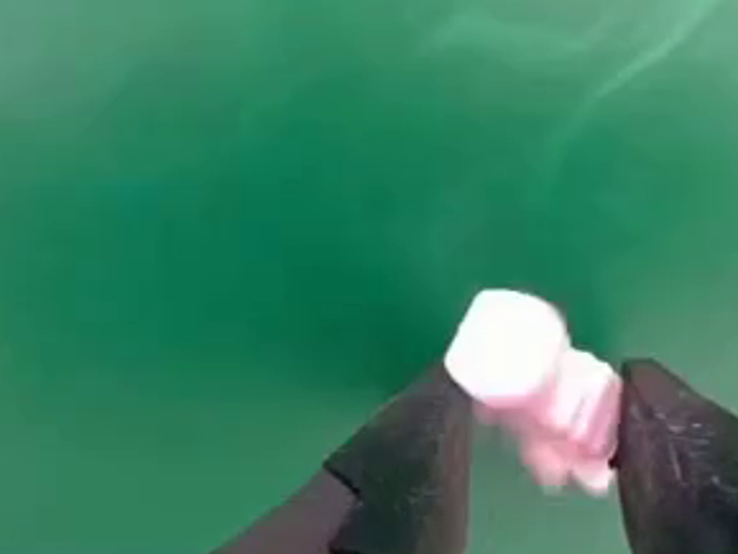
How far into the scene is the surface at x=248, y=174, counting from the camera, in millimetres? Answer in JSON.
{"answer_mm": 99}
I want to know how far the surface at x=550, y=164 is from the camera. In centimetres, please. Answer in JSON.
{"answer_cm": 9.8}
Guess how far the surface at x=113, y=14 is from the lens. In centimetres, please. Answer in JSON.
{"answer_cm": 9.2}
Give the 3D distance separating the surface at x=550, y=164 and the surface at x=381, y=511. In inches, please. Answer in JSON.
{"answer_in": 1.9}
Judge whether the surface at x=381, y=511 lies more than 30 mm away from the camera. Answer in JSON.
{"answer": true}
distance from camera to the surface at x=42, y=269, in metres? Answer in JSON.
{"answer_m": 0.103}
